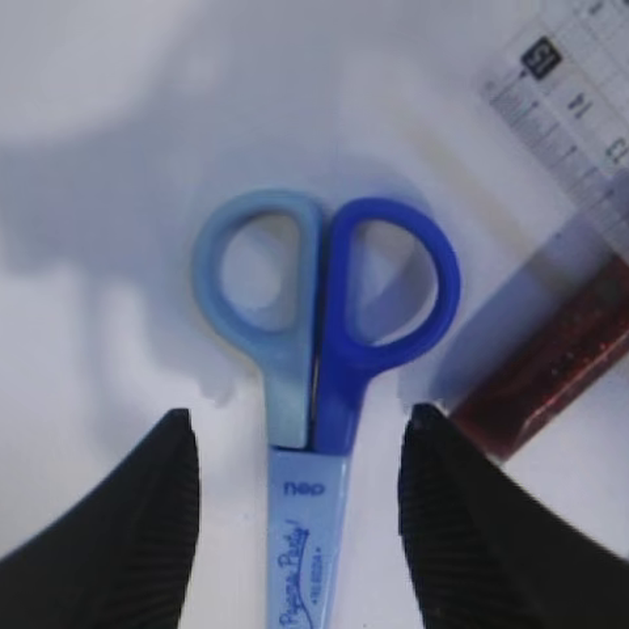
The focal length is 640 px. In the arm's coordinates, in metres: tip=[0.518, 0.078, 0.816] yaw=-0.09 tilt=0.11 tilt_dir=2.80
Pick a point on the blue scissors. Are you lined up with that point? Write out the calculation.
Blue scissors: at (317, 370)
Where the gripper would land: (301, 384)
Offset right in the image: about 0.004 m
Offset up in the image: about 0.003 m
Image right, in the arm's axes = (cos(yaw), sin(yaw)) = (cos(-0.09), sin(-0.09)) = (0.996, -0.090)
Image up, in the arm's axes = (-sin(yaw), cos(yaw)) = (0.090, 0.996)
Move = offset right * image right + offset up * image up = 0.004 * (0.996, -0.090) + 0.003 * (0.090, 0.996) = (0.004, 0.003) m
Goal = tip + move = (0.518, 0.078) + (0.004, 0.003) = (0.522, 0.081) m
Length of the move = sqrt(0.004^2 + 0.003^2) = 0.005 m
Lined up (within 0.02 m)? 0.005 < 0.02, so yes
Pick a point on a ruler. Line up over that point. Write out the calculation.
Ruler: at (603, 88)
Where the gripper would land: (301, 384)
Offset right in the image: about 0.051 m
Offset up in the image: about 0.060 m
Image right, in the arm's axes = (cos(yaw), sin(yaw)) = (cos(-0.09), sin(-0.09)) = (0.996, -0.090)
Image up, in the arm's axes = (-sin(yaw), cos(yaw)) = (0.090, 0.996)
Move = offset right * image right + offset up * image up = 0.051 * (0.996, -0.090) + 0.060 * (0.090, 0.996) = (0.056, 0.055) m
Goal = tip + move = (0.518, 0.078) + (0.056, 0.055) = (0.574, 0.133) m
Length of the move = sqrt(0.056^2 + 0.055^2) = 0.078 m
Lined up to begin with (within 0.02 m)? 0.078 >= 0.02, so no
